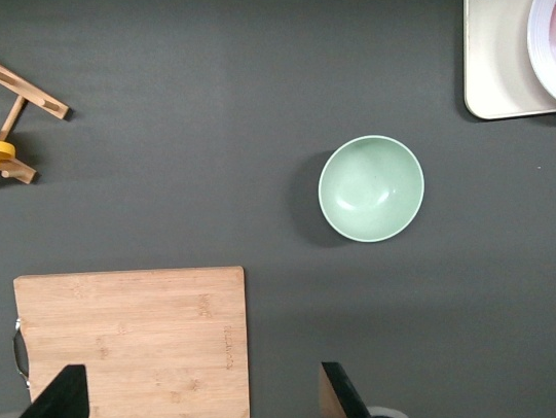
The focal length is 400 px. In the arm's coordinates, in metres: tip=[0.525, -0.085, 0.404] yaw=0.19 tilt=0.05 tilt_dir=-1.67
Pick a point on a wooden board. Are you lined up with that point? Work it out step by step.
Wooden board: pixel (159, 341)
Where the gripper would land: (227, 241)
Error right in the picture ~ -0.102 m
Error up in the picture ~ -0.144 m
Picture right, in the arm's axes = (cos(yaw), sin(yaw)) = (cos(0.19), sin(0.19)) = (0.982, 0.189)
Picture up, in the arm's axes = (-sin(yaw), cos(yaw)) = (-0.189, 0.982)
Move = error right * picture right + error up * picture up = -0.102 * (0.982, 0.189) + (-0.144) * (-0.189, 0.982) = (-0.073, -0.161) m
Goal = tip + move = (0.525, -0.085) + (-0.073, -0.161) = (0.452, -0.246) m
Length of the move = sqrt((-0.073)**2 + (-0.161)**2) = 0.177 m
Lined up (within 0.02 m)? 0.177 >= 0.02, so no
